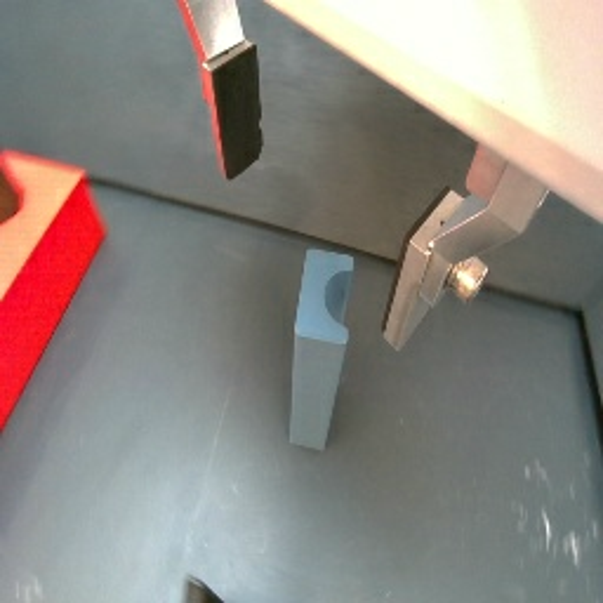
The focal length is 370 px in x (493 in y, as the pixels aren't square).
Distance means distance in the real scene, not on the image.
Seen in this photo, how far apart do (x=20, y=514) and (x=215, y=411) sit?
12.1cm

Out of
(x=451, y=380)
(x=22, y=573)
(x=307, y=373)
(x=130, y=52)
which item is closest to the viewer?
(x=307, y=373)

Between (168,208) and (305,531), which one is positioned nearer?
(305,531)

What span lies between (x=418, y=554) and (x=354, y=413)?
0.239ft

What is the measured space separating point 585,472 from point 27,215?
39.9cm

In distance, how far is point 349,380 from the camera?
0.262 m

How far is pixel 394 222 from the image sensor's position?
29.8 centimetres

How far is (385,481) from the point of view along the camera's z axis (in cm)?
23.1

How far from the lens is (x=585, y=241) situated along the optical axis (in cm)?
27.5

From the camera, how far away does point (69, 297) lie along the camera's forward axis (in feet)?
0.929

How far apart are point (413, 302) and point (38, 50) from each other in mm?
378

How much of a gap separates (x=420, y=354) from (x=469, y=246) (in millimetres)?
181

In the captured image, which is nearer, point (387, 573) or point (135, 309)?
point (387, 573)

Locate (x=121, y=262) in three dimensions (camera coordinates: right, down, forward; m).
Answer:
(-0.144, -0.024, 0.304)

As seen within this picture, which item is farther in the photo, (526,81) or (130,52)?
(130,52)

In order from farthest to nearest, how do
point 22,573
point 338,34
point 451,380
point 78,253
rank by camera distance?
point 78,253 > point 451,380 > point 22,573 > point 338,34

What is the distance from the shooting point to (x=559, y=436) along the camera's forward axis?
9.72 inches

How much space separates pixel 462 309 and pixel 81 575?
0.290m

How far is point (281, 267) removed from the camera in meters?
0.307

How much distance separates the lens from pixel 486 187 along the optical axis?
0.307 feet

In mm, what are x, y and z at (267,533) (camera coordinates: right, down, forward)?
(-16, 103, 216)

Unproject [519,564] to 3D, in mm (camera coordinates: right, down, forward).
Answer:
(131, 115, 212)

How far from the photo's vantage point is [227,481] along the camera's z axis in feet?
0.749
